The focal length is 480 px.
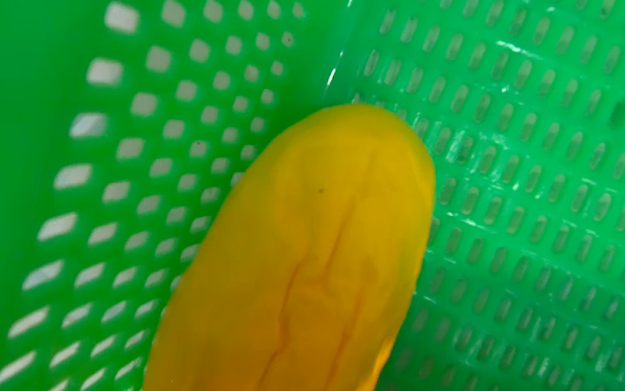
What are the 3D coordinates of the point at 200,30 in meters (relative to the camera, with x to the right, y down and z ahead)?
(-0.021, -0.028, 0.086)

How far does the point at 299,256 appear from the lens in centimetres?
9.9

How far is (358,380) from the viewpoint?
0.103 metres

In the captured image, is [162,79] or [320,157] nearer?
[162,79]

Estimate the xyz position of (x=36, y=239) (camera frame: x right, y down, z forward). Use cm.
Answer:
(-4.0, 0.6, 7.0)

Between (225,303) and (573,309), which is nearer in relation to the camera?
(225,303)

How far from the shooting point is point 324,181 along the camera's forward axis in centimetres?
10.1

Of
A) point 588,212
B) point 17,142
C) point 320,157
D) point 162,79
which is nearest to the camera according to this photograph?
point 17,142

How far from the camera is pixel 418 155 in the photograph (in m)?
0.112

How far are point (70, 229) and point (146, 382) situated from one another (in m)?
0.043

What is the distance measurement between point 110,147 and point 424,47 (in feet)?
0.306

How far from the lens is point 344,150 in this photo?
10.3cm

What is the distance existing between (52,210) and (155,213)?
2.7cm

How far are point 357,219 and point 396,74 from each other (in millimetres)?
54

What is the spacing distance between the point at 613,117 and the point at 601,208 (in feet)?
0.079

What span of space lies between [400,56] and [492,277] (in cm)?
6.6

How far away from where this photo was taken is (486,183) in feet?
0.460

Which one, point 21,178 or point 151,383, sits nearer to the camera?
point 21,178

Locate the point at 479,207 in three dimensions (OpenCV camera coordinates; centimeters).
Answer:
(4.8, 0.3, 14.1)

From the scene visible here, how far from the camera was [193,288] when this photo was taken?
0.337 feet

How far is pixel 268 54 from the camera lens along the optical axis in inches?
4.50

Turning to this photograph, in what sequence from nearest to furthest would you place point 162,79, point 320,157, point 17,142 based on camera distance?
1. point 17,142
2. point 162,79
3. point 320,157

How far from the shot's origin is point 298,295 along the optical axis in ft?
0.323
